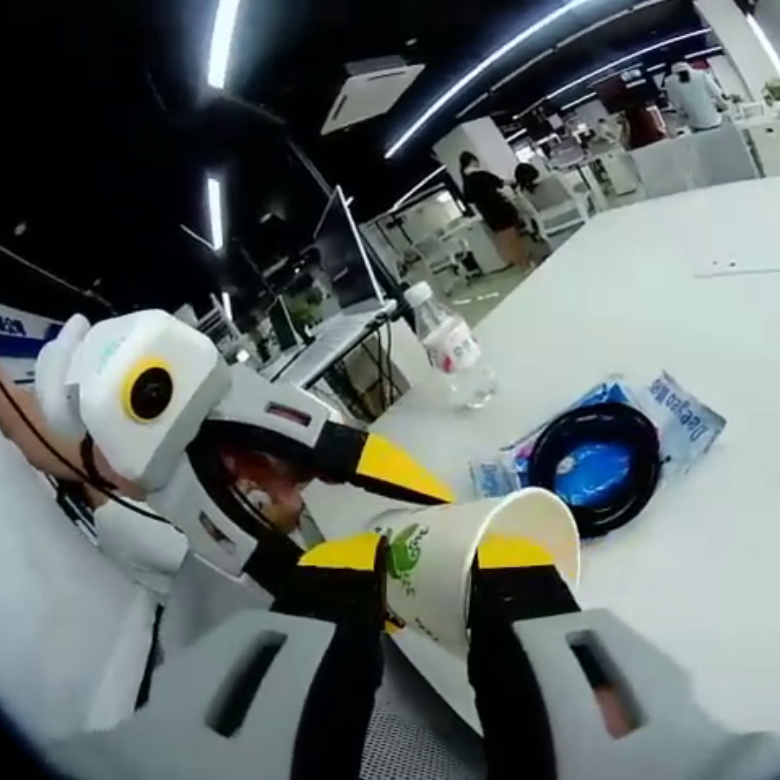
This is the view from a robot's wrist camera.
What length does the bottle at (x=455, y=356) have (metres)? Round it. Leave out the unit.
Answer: 0.18
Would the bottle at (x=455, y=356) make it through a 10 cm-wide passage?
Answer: yes
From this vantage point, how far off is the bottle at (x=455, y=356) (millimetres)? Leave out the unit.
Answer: 413
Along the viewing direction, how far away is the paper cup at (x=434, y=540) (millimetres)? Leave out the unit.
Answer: 100
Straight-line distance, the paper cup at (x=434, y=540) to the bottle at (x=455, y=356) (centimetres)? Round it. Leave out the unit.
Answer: 33
